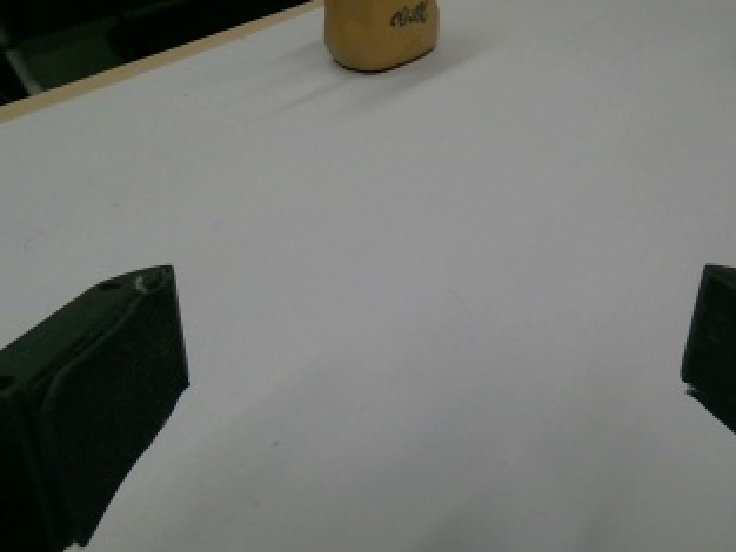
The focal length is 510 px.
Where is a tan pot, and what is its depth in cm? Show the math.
Pixel: (382, 36)
Edges: (325, 36), (438, 36)
Apparent size = 438 − 325 = 113 px
Physical size ≈ 8.2 cm
Depth = focal length × physical size ÷ apparent size = 510 × 8.2 ÷ 113 = 37.0 cm
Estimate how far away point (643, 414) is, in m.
0.154
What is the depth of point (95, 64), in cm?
145.1
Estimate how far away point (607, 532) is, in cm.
13.1
